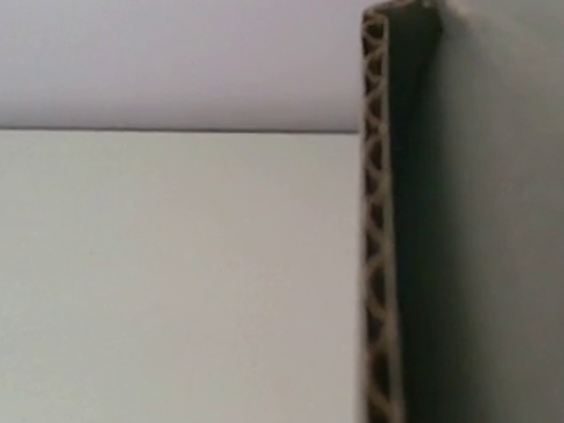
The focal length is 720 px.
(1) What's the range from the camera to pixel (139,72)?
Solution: Roughly 0.474 m.
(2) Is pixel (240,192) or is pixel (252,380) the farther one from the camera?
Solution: Pixel (240,192).
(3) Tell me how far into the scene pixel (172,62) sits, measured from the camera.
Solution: Roughly 0.465 m.
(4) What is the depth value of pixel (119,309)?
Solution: Roughly 0.415 m.
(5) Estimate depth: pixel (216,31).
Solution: Roughly 0.440 m.
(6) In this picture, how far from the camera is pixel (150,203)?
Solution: Roughly 0.456 m.
